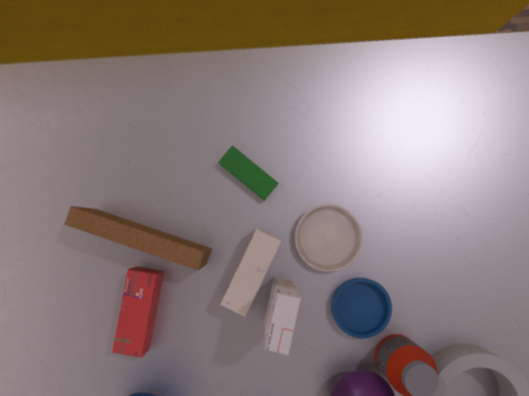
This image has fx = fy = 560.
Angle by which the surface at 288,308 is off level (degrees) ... 0
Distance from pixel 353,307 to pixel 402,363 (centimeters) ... 9
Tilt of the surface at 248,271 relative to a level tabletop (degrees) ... 0
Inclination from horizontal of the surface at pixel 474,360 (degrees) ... 0
